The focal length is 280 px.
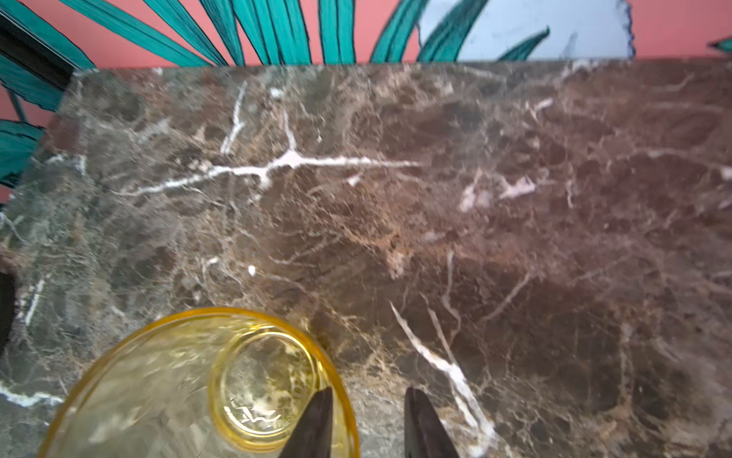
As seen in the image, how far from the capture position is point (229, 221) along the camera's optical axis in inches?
8.68

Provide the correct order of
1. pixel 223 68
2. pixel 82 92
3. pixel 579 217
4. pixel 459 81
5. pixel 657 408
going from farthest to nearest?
pixel 82 92, pixel 223 68, pixel 459 81, pixel 579 217, pixel 657 408

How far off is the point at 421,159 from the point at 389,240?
56 millimetres

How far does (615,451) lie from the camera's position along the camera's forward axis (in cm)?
12.0

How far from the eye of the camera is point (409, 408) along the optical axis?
0.08m

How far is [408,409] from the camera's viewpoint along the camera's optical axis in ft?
0.26

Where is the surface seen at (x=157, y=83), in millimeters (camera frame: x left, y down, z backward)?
(222, -143, -306)

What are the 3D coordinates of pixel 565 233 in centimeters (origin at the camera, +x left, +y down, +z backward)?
(-10.9, 0.3, -15.3)

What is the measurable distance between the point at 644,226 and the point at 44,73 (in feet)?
2.06

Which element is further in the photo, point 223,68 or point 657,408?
point 223,68

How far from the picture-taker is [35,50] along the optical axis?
35.7cm

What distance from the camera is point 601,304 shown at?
0.455ft

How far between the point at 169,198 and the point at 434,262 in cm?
23.1

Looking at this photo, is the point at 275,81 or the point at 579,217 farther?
the point at 275,81

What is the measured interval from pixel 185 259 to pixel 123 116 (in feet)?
0.64

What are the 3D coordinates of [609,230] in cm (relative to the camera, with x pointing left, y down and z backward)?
(-12.8, 0.1, -14.8)

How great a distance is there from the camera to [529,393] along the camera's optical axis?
0.14 meters

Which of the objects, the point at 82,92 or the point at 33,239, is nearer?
the point at 33,239

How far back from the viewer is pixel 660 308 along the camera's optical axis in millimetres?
132

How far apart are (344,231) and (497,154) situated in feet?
0.35

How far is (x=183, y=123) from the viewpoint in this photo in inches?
10.77

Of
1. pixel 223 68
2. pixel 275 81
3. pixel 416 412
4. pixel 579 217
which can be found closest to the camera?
pixel 416 412

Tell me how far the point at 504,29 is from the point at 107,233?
0.36 metres
